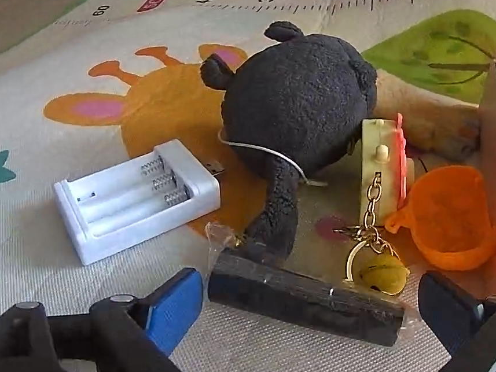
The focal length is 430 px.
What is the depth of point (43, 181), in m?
0.211
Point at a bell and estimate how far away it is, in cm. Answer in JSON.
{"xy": [385, 275], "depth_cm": 17.1}
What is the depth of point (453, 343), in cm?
10.3
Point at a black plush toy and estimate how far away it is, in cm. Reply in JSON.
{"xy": [298, 108], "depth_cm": 20.1}
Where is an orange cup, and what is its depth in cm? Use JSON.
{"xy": [454, 227], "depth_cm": 18.6}
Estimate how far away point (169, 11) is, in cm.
49.7
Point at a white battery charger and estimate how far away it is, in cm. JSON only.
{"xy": [136, 203], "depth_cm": 19.3}
